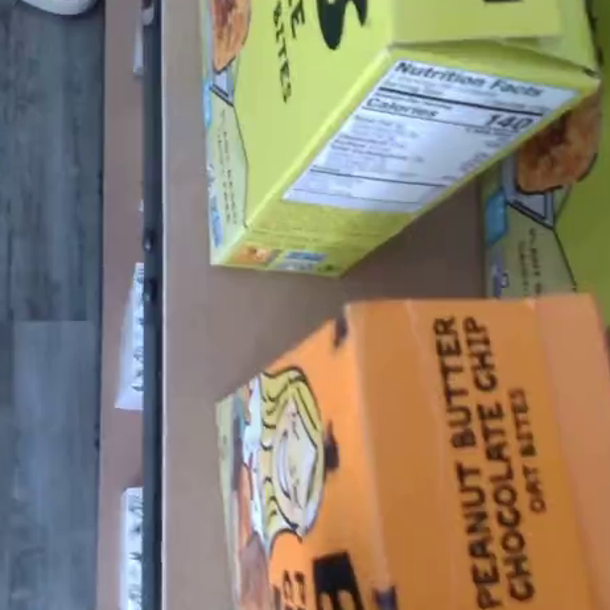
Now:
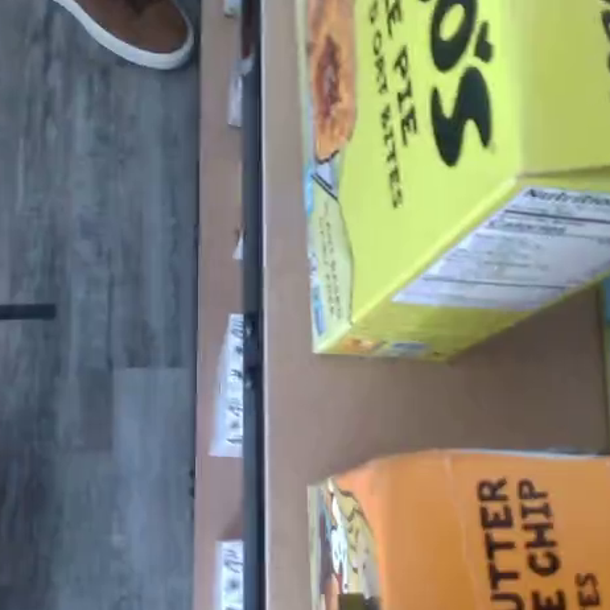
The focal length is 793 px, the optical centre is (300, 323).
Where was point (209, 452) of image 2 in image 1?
[115, 404]
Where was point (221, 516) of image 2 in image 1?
[127, 469]
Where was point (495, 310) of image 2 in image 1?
[380, 212]
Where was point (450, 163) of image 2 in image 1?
[333, 46]
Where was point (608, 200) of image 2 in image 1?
[470, 78]
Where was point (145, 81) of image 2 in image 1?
[47, 26]
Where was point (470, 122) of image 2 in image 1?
[350, 2]
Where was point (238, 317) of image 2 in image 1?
[143, 265]
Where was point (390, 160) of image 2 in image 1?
[280, 55]
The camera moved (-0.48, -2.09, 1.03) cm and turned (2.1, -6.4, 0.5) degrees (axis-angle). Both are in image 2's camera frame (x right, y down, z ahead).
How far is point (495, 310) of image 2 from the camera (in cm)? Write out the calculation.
Match in image 1: (380, 212)
Lens distortion: small
Without the rotation = (380, 212) rotated by (-2.1, 6.4, -0.5) degrees = (469, 239)
Shift in y = 239 - 310 = -71 px
Pixels from centre = 239 - 323 = -84 px
Depth = (focal length * move down - pixels from centre * move ahead) / shift = (793 * (-2.09) - (-84) * 1.03) / (-71) = (-1657.37 - (-86.52)) / (-71) = -1570.85 / (-71) = 22.1 cm
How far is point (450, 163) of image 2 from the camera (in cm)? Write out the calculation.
Match in image 1: (333, 46)
Lens distortion: small
Without the rotation = (333, 46) rotated by (-2.1, 6.4, -0.5) degrees = (419, 75)
Shift in y = 75 - 163 = -88 px
Pixels from centre = 75 - 323 = -248 px
Depth = (focal length * move down - pixels from centre * move ahead) / shift = (793 * (-2.09) - (-248) * 1.03) / (-88) = (-1657.37 - (-255.44)) / (-88) = -1401.93 / (-88) = 15.9 cm
